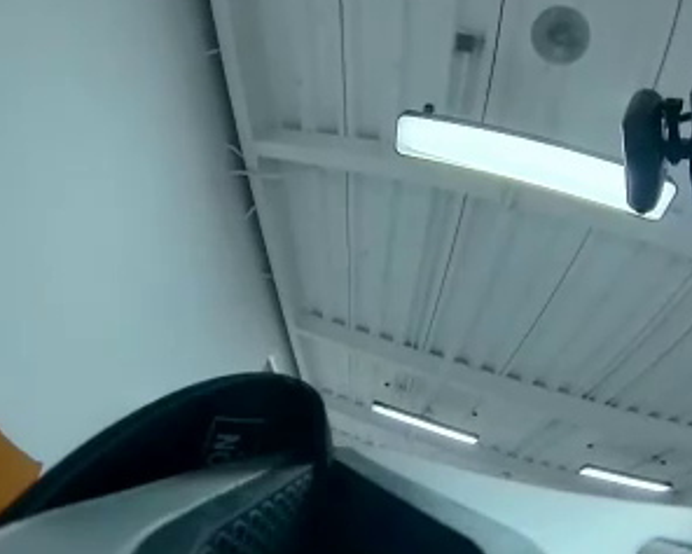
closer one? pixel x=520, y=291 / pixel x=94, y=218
Pixel x=94, y=218.
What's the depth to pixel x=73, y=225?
About 1.33 m.
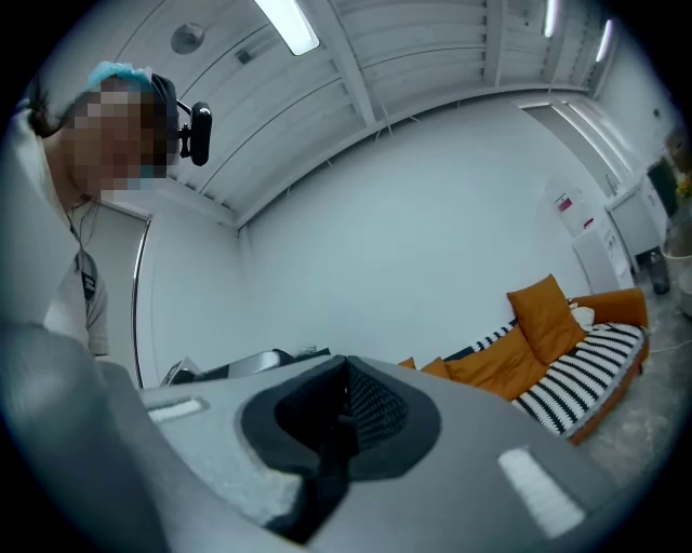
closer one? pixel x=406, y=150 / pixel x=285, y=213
Pixel x=406, y=150.
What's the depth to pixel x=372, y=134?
About 1.58 m.
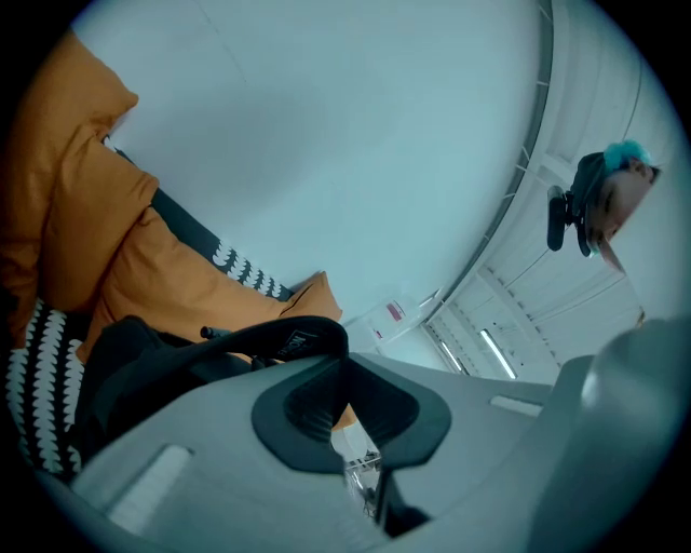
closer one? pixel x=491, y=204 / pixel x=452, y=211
Pixel x=452, y=211.
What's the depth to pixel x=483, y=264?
About 2.16 m.
